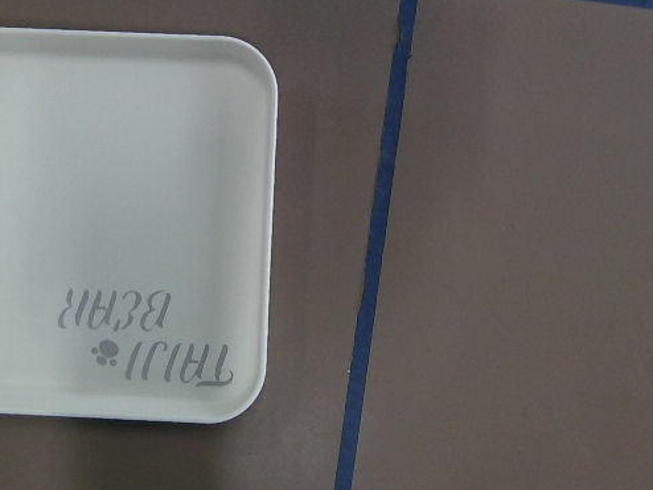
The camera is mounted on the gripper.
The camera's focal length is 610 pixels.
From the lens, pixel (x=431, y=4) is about 36.0 centimetres away.
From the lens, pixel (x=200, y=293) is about 36.0 centimetres away.
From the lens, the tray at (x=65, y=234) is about 35.4 centimetres away.
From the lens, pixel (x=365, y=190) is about 36.3 centimetres away.
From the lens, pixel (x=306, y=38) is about 35.6 centimetres away.
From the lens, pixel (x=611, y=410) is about 37.9 centimetres away.
